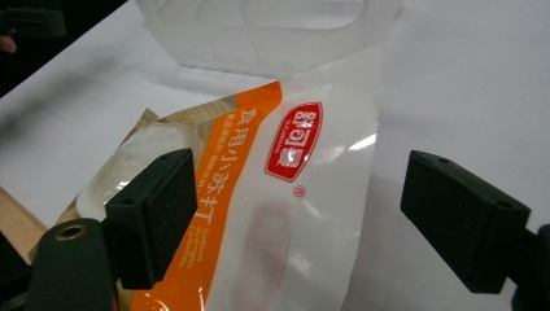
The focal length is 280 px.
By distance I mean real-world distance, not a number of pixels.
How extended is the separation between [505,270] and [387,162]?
0.345 feet

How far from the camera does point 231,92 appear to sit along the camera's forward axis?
0.828 ft

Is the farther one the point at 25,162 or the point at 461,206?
the point at 25,162

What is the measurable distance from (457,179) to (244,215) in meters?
0.081

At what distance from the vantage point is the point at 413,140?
172mm

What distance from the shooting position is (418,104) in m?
0.187

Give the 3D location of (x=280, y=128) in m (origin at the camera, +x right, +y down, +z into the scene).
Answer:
(0.003, -0.013, 0.144)

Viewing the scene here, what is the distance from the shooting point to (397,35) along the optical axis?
234 millimetres

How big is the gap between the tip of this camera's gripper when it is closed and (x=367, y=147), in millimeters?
32

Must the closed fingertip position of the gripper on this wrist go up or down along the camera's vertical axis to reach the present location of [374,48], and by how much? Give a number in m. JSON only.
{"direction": "up", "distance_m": 0.059}

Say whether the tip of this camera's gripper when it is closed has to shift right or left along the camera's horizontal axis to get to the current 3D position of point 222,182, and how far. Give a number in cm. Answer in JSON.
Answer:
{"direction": "left", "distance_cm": 3.5}

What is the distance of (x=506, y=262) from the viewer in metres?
0.067

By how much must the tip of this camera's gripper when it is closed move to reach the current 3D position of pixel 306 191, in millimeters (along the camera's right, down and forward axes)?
(4, 8, 4)

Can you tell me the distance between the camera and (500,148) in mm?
154

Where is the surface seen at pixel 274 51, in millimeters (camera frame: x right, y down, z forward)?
(0, -78, 211)

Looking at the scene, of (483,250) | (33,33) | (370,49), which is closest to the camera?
(483,250)

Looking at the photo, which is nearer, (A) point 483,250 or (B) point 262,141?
(A) point 483,250

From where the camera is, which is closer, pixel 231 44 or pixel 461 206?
pixel 461 206

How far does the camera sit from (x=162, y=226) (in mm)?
72

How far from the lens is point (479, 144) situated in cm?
15.9

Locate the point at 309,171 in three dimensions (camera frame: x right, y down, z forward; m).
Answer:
(0.015, 0.007, 0.121)

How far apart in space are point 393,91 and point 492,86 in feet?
0.192

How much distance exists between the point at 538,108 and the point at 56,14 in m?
0.401

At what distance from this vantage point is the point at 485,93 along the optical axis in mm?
177

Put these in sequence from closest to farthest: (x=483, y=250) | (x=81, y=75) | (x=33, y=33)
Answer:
(x=483, y=250) < (x=33, y=33) < (x=81, y=75)

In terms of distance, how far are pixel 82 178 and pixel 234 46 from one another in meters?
0.173

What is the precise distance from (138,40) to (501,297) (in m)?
0.442
